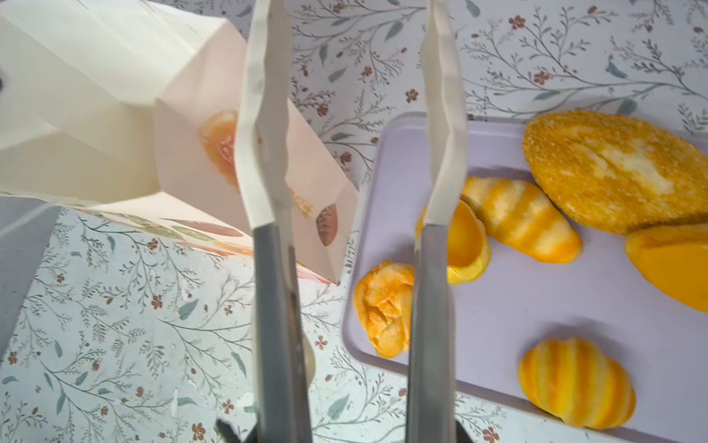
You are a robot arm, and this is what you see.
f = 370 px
[INFO] extra camera distance the spot at (1,331) compared to the spot at (665,51): 20.5 cm
[INFO] range the spot at (665,51) to the spot at (483,104): 19.0 cm
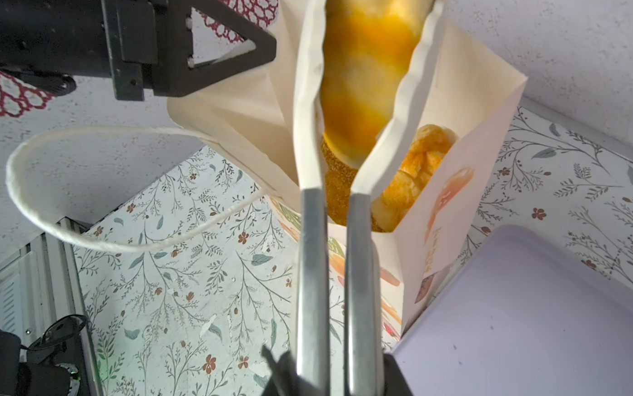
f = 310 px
[INFO] range the spot at (585,271) to the spot at (137,261): 62.2 cm
